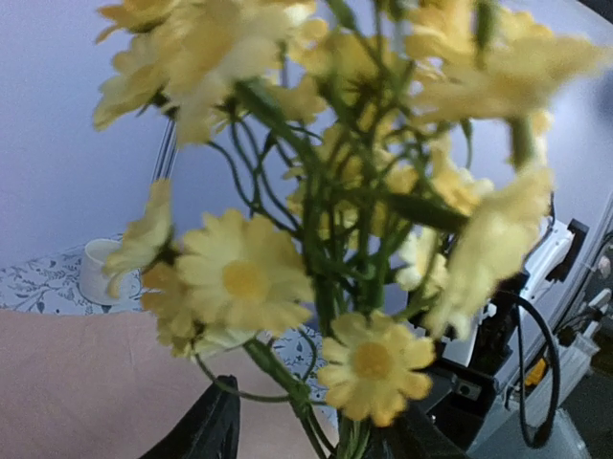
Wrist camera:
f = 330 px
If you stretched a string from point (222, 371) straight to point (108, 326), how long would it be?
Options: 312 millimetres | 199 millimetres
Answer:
199 millimetres
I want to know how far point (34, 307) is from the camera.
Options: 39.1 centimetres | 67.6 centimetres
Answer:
39.1 centimetres
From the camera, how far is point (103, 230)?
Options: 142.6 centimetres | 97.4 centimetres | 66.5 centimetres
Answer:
66.5 centimetres
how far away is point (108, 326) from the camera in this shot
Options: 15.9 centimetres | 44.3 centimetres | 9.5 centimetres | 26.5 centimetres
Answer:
44.3 centimetres
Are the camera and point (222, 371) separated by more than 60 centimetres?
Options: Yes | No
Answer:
No
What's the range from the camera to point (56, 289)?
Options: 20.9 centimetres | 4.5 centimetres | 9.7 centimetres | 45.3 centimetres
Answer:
45.3 centimetres
